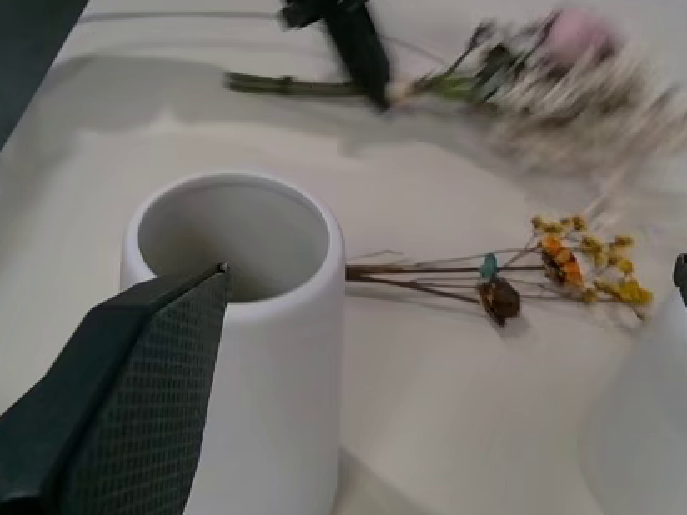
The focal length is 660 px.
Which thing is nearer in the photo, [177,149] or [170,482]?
[170,482]

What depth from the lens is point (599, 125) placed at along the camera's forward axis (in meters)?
0.426

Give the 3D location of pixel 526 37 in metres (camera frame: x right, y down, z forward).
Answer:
(0.122, -0.148, 0.424)

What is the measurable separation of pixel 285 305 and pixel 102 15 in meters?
0.428

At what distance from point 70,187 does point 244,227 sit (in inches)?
8.37

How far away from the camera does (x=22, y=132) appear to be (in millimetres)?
403

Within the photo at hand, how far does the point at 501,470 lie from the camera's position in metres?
0.289

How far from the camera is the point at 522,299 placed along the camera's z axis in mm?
360

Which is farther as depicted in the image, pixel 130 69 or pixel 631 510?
pixel 130 69

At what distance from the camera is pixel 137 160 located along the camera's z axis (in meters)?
0.402

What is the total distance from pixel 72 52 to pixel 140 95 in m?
0.067

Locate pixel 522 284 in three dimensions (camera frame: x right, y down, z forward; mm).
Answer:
(102, 15, 368)

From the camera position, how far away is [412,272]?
0.362 metres

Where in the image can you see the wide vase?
[242,370]

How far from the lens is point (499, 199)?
418 mm

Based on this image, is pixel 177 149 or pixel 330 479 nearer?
pixel 330 479

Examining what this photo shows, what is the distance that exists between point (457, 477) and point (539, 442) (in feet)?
0.149

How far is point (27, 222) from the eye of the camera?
357mm
